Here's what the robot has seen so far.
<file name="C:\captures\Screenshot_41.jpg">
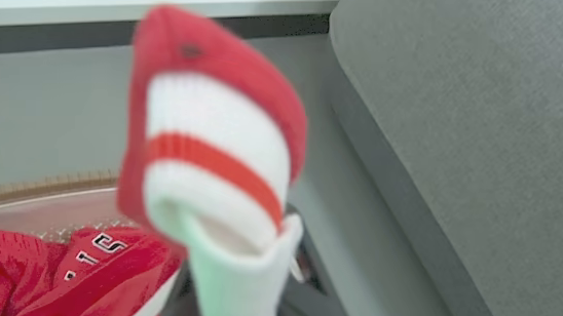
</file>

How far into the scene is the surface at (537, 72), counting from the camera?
around 39.7 cm
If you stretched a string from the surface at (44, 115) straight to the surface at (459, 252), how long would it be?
around 42.5 cm
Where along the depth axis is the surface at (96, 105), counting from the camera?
around 52.3 cm
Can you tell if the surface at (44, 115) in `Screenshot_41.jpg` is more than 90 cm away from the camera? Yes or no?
no
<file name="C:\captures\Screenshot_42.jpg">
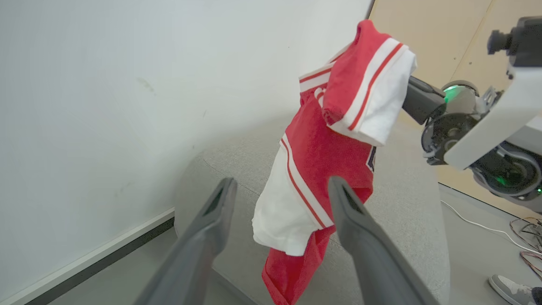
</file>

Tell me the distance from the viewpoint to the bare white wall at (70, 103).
around 36.5 cm
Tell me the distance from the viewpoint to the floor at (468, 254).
around 87.2 cm
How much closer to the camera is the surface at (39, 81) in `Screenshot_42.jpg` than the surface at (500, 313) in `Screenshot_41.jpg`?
12.9 cm
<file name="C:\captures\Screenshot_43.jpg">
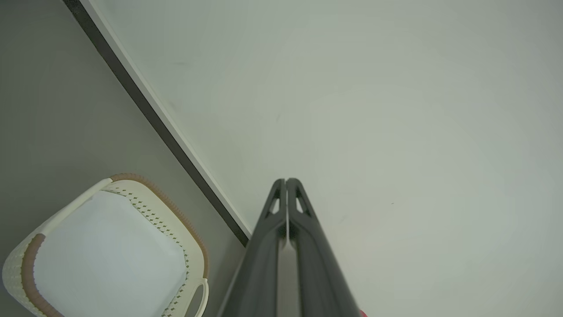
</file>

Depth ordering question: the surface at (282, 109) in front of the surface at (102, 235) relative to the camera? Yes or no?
no
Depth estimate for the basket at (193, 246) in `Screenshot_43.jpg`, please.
around 49.6 cm
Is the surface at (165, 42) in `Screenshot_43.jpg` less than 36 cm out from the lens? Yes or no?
no
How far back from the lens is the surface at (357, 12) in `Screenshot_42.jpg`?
around 129.0 cm
